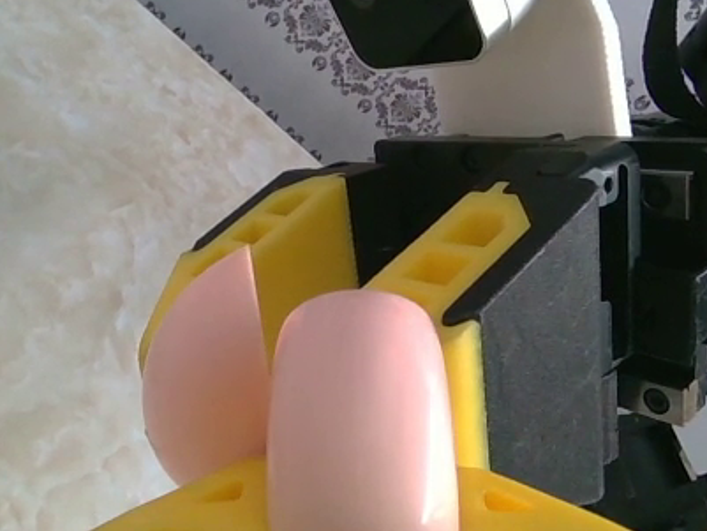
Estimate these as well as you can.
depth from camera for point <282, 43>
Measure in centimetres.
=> 65.9 cm.
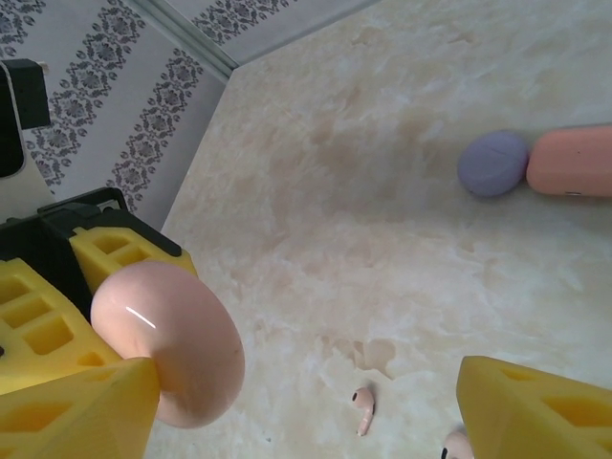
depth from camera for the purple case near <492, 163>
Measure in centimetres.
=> 26.8 cm.
